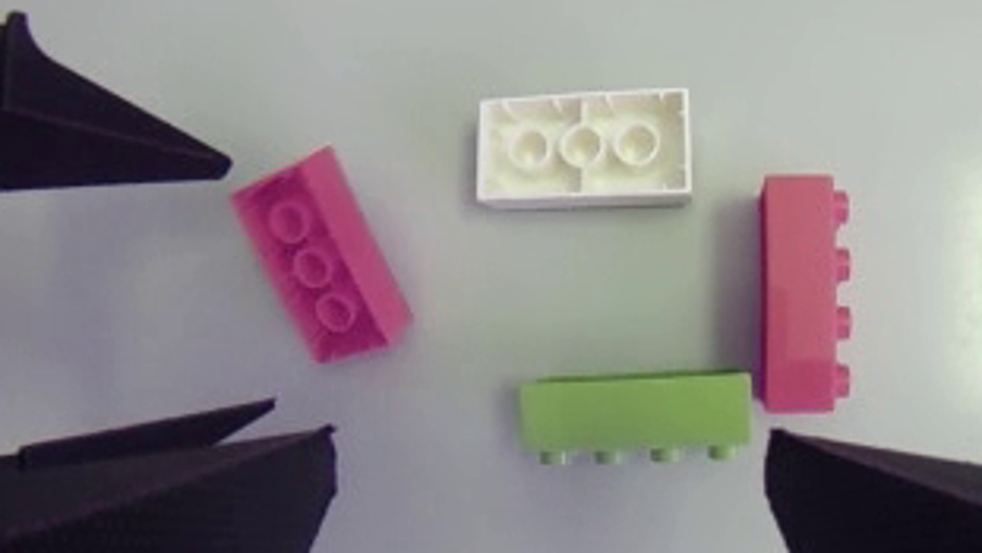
the green brick at (636, 409) measured width (millimeters):
21
the red brick at (803, 292) major axis length (millimeters):
63
est. length of the green brick at (636, 409) (millimeters):
63
the green brick at (636, 409) depth from viewpoint (millimeters):
188
